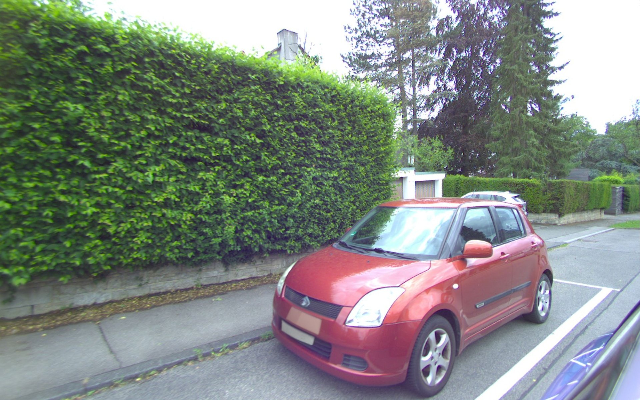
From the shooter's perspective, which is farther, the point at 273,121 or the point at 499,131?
the point at 499,131

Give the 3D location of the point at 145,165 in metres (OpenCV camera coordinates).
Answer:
(-2.09, -0.36, 4.06)

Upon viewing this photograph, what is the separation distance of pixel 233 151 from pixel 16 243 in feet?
8.39

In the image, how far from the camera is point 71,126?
11.6 feet

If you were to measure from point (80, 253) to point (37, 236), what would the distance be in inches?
16.6

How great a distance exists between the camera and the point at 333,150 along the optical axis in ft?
19.6

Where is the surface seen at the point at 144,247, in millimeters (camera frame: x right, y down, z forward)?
(-2152, 620, 4167)

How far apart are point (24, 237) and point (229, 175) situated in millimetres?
2306

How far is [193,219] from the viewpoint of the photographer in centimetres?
450

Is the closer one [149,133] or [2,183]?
[2,183]

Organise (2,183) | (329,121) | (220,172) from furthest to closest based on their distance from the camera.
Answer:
1. (329,121)
2. (220,172)
3. (2,183)

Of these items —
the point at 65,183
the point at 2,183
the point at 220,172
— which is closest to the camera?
the point at 2,183

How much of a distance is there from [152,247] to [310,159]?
277cm

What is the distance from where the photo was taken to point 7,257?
3228mm

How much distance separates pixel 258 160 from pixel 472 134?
27136mm

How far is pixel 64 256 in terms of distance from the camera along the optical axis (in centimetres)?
359

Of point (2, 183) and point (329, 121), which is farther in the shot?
point (329, 121)

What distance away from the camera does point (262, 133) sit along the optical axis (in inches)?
199

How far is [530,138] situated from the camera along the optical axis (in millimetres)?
18070

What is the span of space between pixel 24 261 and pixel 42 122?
4.52 ft

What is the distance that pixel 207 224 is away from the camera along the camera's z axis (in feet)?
15.2

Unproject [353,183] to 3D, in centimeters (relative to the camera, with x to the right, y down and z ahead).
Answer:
(73, -23, 640)

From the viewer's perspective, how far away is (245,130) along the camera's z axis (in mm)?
4957
